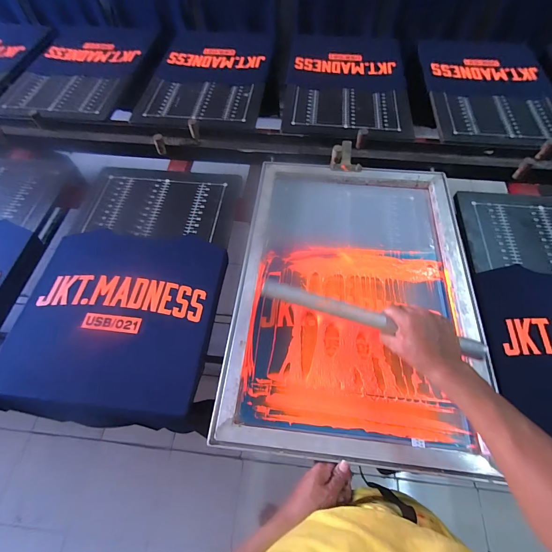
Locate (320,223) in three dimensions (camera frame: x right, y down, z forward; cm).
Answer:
(10.8, -12.7, 73.4)

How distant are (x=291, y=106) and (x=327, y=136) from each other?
17.2cm

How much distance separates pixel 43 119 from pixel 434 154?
1115 millimetres

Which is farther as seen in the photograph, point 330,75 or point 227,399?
point 330,75

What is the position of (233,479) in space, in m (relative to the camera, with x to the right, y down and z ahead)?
(-0.168, 0.799, 1.181)

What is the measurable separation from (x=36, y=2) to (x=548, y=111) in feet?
7.306

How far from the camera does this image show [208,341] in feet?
2.065

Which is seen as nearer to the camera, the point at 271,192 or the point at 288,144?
the point at 271,192

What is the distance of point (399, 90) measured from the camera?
975 millimetres

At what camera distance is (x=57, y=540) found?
3.565 feet

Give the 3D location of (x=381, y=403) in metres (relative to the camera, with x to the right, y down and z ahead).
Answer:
(0.182, 0.219, 0.517)

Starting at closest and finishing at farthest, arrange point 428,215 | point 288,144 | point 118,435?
point 428,215 < point 288,144 < point 118,435

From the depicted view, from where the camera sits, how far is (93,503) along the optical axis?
118.5 centimetres

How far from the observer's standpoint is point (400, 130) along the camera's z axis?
2.882 ft

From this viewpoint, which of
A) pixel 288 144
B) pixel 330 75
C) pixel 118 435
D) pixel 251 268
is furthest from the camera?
pixel 118 435

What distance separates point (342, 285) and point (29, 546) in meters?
1.455

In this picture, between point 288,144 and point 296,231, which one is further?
point 288,144

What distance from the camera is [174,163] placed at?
0.855 m

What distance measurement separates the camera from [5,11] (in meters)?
1.473

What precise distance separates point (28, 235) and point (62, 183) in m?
0.174

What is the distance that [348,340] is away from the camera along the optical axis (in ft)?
1.884

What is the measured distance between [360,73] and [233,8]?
35.21 inches

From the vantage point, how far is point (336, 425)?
1.652 feet
